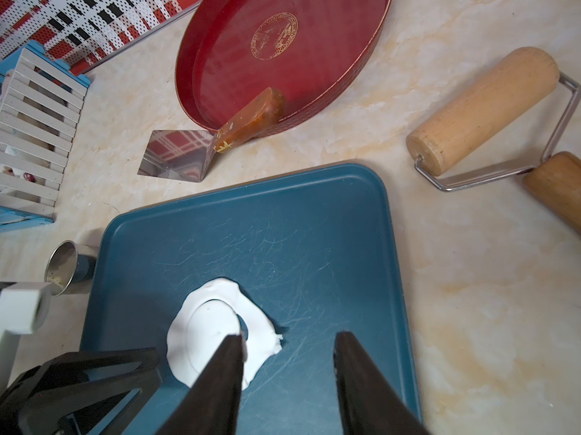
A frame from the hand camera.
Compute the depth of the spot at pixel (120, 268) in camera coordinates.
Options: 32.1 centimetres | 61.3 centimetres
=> 32.1 centimetres
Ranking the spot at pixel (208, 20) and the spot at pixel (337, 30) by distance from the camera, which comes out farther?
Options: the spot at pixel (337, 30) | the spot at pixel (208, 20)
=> the spot at pixel (208, 20)
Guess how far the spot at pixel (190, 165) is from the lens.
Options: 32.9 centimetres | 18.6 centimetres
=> 32.9 centimetres
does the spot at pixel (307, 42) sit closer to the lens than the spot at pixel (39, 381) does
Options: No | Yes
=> No
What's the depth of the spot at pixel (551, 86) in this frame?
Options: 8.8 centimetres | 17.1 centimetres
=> 17.1 centimetres
